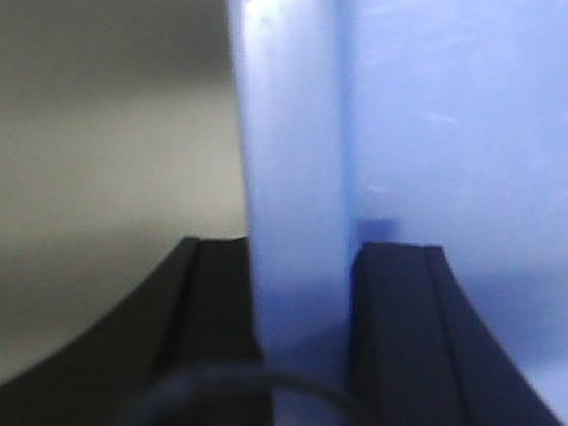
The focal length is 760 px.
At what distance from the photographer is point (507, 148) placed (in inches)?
5.42

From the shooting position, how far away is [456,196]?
0.141m

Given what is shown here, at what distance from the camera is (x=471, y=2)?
0.125m

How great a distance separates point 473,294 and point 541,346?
0.021 m

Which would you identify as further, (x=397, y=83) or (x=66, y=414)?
(x=397, y=83)

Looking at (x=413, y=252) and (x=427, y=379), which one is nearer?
(x=427, y=379)

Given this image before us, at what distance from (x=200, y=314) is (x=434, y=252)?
36 millimetres

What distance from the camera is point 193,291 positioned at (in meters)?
0.098

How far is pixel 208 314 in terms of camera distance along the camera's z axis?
0.310 ft

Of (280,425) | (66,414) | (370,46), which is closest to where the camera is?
(66,414)

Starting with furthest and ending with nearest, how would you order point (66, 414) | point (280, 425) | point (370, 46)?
point (370, 46)
point (280, 425)
point (66, 414)

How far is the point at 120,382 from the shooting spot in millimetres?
76

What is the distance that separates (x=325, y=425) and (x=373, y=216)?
0.152 ft

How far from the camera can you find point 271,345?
0.309 ft

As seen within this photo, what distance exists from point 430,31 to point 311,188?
5.0cm

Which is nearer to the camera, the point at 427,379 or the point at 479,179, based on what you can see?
the point at 427,379

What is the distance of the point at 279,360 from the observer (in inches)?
3.73

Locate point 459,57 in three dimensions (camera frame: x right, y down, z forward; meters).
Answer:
(0.030, -0.027, 0.130)

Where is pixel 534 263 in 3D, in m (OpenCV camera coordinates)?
(0.048, 0.010, 0.149)

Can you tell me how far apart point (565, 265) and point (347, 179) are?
0.072 m

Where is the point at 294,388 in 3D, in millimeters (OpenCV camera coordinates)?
(1, 22, 98)

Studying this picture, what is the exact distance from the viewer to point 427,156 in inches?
5.38

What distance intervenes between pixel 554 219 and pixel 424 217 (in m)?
0.026
